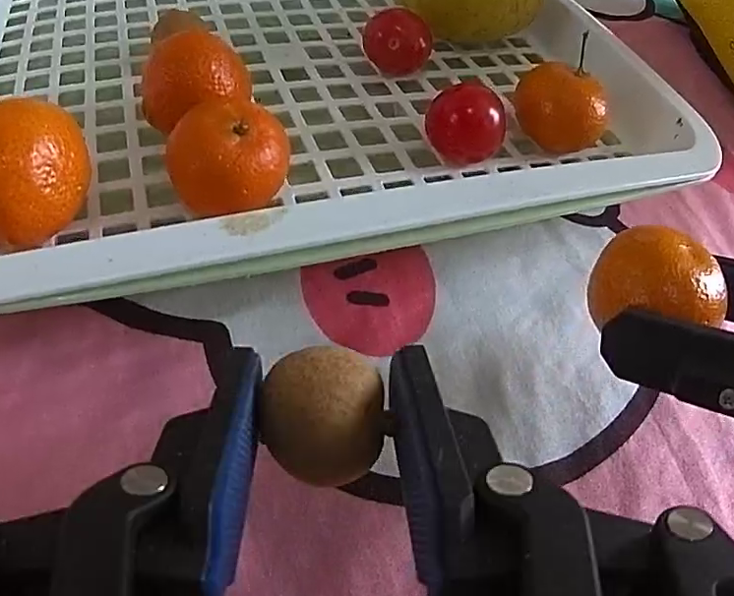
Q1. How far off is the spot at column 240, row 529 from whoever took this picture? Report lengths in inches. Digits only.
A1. 3.6

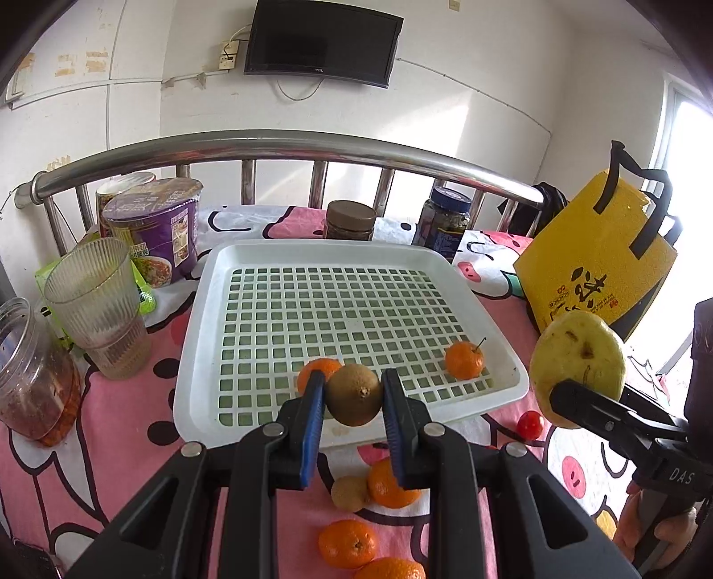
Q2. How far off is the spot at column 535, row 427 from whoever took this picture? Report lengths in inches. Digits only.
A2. 8.1

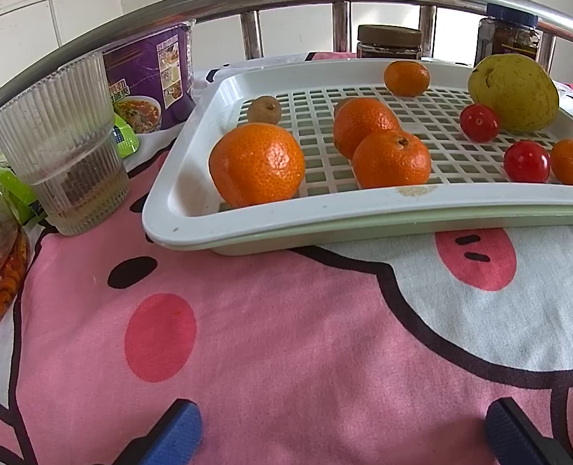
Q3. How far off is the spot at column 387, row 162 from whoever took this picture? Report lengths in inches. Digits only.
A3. 5.6

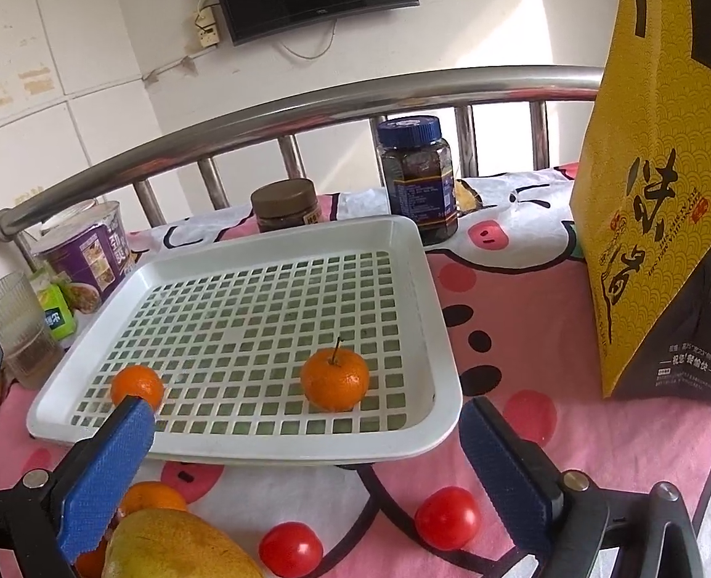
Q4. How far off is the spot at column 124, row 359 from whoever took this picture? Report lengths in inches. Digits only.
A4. 11.2

